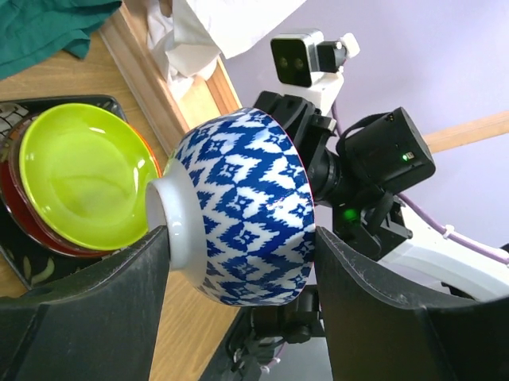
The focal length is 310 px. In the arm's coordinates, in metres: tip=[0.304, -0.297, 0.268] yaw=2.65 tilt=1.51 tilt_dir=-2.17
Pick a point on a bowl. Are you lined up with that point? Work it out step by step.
Bowl: at (232, 198)
Spot straight below the gripper: (243, 233)
Error right in the image ≈ -0.025 m
Error up in the image ≈ 0.004 m
Image right, in the arm's axes = (cos(yaw), sin(yaw)) = (cos(2.65), sin(2.65)) = (-0.882, 0.472)
Image up, in the arm's axes = (-sin(yaw), cos(yaw)) = (-0.472, -0.882)
Move = error right × image right + error up × image up = -0.025 × (-0.882, 0.472) + 0.004 × (-0.472, -0.882) = (0.020, -0.015) m
Goal = tip + move = (0.304, -0.297) + (0.020, -0.015) = (0.324, -0.312) m
Distance to move = √(0.020² + (-0.015)²) = 0.025 m
Lined up (within 0.02 m)? 0.025 ≥ 0.02, so no
